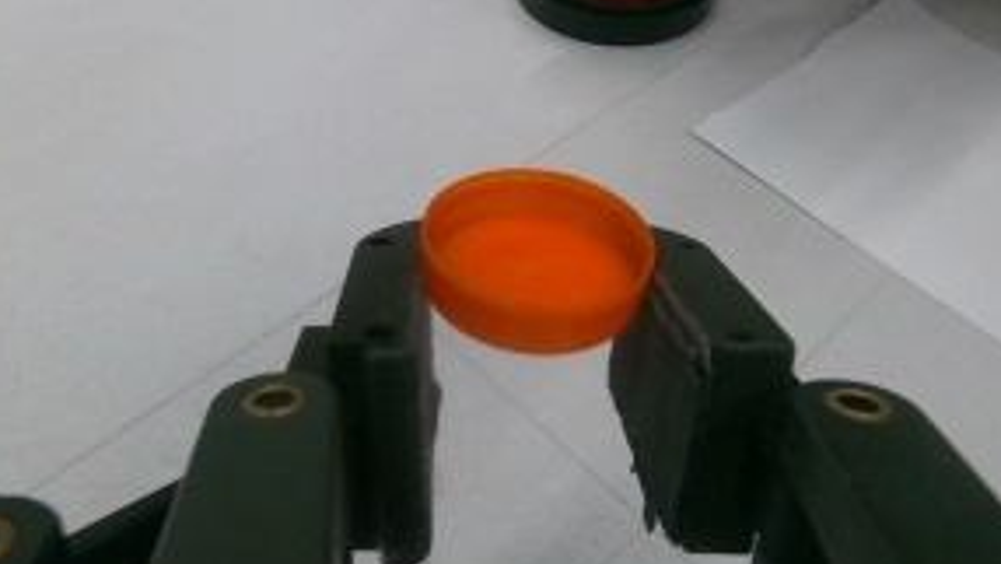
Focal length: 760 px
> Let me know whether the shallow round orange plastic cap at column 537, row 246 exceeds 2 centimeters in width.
Yep.
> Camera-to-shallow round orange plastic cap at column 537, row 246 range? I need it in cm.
10.8 centimeters.
